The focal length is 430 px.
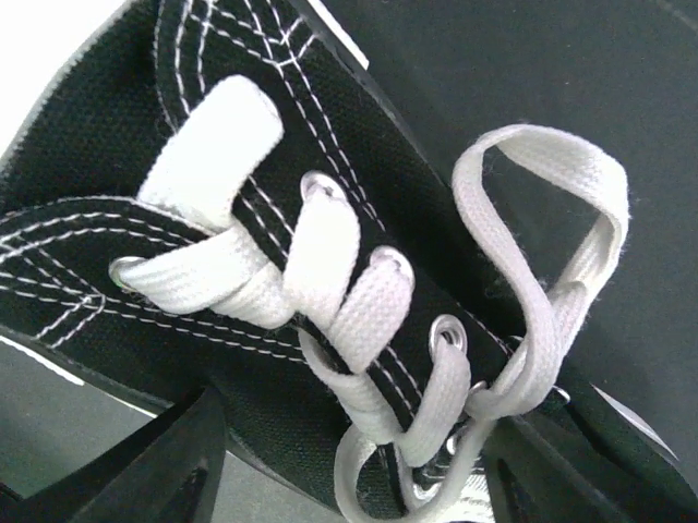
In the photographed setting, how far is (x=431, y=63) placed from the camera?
0.103 m

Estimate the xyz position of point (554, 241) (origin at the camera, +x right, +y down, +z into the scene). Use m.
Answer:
(0.059, -0.007, 0.122)

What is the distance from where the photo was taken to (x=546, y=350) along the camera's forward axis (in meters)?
0.078

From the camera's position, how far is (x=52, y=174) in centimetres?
7.3

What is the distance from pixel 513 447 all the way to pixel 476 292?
0.106ft

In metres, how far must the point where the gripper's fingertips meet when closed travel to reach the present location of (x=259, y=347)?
0.026

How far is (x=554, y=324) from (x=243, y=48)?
0.075 metres

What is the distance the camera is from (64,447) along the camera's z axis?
11.8 cm

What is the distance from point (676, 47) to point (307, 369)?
0.126 metres

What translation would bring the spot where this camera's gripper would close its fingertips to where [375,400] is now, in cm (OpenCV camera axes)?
(0.4, -0.7, -1.3)

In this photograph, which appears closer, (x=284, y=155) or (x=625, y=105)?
(x=284, y=155)

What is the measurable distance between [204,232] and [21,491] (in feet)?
0.351

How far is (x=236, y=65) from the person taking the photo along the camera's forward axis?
7.3cm

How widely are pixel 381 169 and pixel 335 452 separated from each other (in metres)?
0.064

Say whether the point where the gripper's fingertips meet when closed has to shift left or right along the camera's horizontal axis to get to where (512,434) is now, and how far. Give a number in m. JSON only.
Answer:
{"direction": "right", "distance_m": 0.030}

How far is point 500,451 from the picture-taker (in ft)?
0.279

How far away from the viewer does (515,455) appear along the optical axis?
0.256ft

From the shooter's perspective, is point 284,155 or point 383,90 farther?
point 383,90

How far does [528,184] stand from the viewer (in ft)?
0.381

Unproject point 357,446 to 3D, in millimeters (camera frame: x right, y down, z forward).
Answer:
(2, 40, 93)

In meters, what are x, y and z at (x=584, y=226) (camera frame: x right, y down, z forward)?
(0.067, -0.011, 0.122)

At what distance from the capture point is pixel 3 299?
7.4 centimetres

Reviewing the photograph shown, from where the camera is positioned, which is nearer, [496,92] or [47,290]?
[47,290]

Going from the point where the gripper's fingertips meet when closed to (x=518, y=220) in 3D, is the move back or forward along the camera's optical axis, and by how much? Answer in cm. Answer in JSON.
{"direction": "forward", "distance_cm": 2.3}

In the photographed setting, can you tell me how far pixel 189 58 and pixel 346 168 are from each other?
34mm
